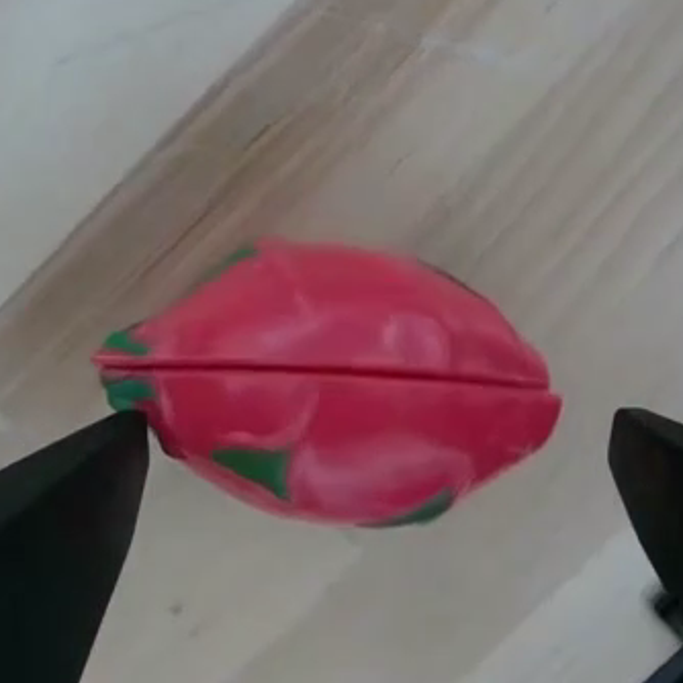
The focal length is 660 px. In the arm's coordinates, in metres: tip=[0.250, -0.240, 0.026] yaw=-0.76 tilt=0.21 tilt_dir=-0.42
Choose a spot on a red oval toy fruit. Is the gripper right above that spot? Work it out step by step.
Red oval toy fruit: at (293, 405)
Going straight down, the gripper lands at: (342, 379)
Offset right in the picture ≈ -0.017 m
Offset up in the picture ≈ 0.012 m, after correcting for the viewing angle (in raw pixels, the point is below the landing spot)
Picture right, in the arm's axes = (cos(yaw), sin(yaw)) = (cos(-0.76), sin(-0.76)) = (0.725, -0.689)
Picture up, in the arm's axes = (-sin(yaw), cos(yaw)) = (0.689, 0.725)
Move = offset right * picture right + offset up * picture up = -0.017 * (0.725, -0.689) + 0.012 * (0.689, 0.725) = (-0.004, 0.020) m
Goal = tip + move = (0.250, -0.240) + (-0.004, 0.020) = (0.246, -0.220) m
Length of the move = sqrt((-0.004)^2 + 0.020^2) = 0.02040 m
Lined up (within 0.02 m)? 0.02040 >= 0.02, so no
